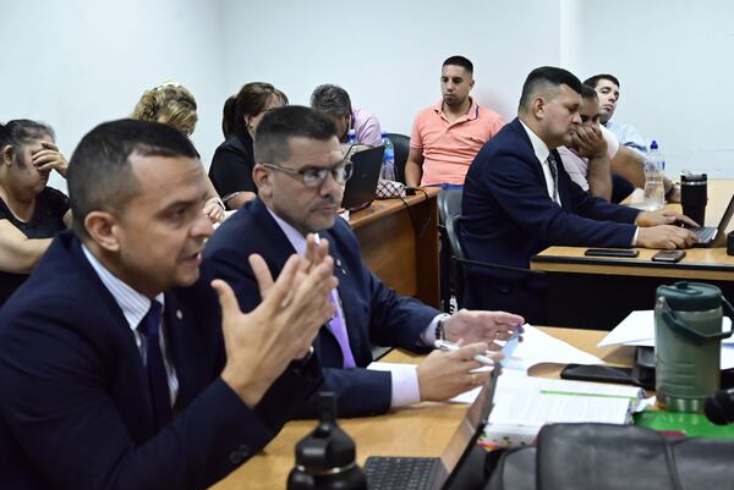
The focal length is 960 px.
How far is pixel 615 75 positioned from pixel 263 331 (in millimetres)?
5961

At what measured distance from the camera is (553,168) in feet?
12.4

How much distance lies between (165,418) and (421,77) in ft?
18.1

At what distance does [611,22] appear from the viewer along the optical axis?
6.78 metres

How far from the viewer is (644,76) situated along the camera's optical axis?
676 cm

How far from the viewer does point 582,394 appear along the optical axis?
1.76 meters

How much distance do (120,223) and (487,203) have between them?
7.92ft

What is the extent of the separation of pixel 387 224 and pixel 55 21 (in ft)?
6.86

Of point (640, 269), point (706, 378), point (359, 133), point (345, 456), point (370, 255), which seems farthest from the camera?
point (359, 133)

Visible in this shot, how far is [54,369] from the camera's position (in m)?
1.29

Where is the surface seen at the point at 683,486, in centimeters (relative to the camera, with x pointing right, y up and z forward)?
(33, -25, 101)

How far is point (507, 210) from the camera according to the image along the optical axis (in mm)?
3594

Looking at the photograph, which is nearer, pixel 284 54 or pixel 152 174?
pixel 152 174

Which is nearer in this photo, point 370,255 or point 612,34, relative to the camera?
point 370,255

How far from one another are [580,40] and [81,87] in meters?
3.48

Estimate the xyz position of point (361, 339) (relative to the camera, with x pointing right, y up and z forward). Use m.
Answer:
(-0.01, -0.22, 2.20)

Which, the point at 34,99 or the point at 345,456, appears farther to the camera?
the point at 34,99

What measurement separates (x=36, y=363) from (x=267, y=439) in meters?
0.33

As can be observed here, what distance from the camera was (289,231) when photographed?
217 cm

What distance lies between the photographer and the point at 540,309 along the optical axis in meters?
3.64

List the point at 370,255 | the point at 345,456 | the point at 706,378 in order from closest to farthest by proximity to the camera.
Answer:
the point at 345,456 < the point at 706,378 < the point at 370,255

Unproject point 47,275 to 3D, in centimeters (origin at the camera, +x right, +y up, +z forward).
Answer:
(-48, -5, 142)

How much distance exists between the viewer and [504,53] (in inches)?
254
